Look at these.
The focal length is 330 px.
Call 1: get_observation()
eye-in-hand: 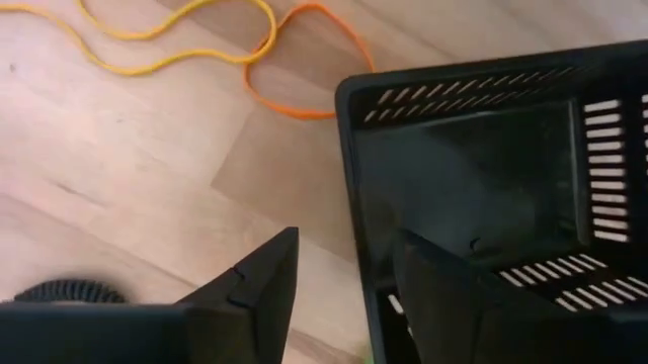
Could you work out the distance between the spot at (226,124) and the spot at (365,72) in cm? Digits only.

7.4

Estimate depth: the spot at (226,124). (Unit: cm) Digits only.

15.9

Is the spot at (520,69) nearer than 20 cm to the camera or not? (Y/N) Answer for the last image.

Y

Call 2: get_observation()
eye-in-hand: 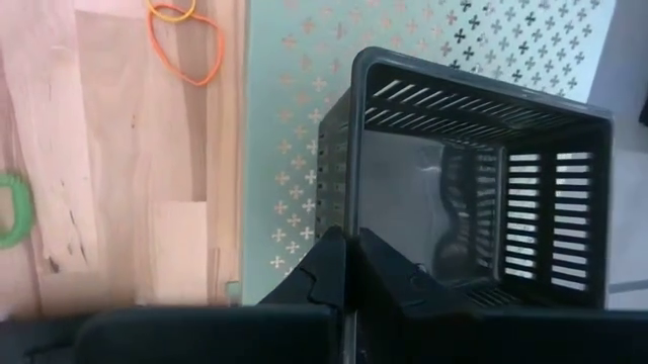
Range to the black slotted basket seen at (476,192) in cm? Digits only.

20.2

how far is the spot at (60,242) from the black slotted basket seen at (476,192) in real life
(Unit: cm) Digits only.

33.0

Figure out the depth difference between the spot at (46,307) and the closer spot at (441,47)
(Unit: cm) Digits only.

11.1

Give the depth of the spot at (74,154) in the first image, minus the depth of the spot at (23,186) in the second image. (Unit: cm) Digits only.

-10.5

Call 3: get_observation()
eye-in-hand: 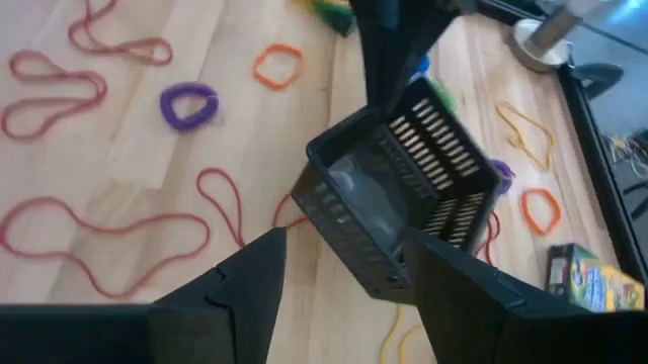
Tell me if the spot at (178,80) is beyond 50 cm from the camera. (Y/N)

N

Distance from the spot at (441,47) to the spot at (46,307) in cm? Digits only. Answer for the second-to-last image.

37.5

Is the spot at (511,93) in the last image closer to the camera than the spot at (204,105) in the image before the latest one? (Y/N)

N

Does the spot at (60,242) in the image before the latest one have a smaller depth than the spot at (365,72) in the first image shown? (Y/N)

N

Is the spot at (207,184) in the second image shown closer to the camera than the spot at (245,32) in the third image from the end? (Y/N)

N

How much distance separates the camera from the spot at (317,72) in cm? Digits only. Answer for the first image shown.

16.2

